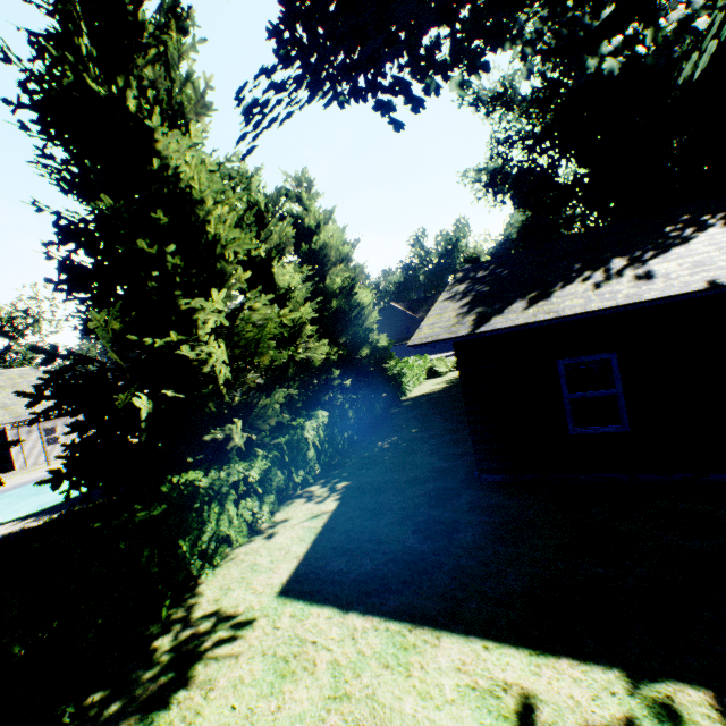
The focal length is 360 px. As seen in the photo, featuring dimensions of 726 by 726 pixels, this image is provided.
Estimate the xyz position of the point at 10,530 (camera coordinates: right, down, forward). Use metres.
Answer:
(-12.02, 5.71, 12.38)

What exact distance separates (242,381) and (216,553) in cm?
391

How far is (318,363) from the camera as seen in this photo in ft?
47.4

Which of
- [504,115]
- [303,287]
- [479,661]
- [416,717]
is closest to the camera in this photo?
[416,717]

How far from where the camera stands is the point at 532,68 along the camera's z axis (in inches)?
296

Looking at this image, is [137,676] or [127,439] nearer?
[137,676]

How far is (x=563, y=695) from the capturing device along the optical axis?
3.56 metres

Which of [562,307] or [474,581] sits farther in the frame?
[562,307]

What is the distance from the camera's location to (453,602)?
5059 millimetres

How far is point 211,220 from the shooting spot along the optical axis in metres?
9.77

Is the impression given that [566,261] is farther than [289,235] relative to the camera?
No

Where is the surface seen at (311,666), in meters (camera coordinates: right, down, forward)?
(-0.64, 3.75, 4.49)

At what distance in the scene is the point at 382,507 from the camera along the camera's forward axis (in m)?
8.43

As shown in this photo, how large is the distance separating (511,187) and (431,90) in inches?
828

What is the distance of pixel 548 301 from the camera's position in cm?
711

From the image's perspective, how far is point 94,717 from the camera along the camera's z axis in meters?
4.39

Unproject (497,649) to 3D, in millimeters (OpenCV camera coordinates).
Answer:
(1558, 3320, 4207)

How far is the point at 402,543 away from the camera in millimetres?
6773

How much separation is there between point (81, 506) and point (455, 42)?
17.4 metres

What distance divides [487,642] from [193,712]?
138 inches

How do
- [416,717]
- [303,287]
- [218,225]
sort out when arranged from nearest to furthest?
[416,717]
[218,225]
[303,287]

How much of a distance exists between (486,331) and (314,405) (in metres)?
9.03

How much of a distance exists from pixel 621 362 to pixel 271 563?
25.7ft
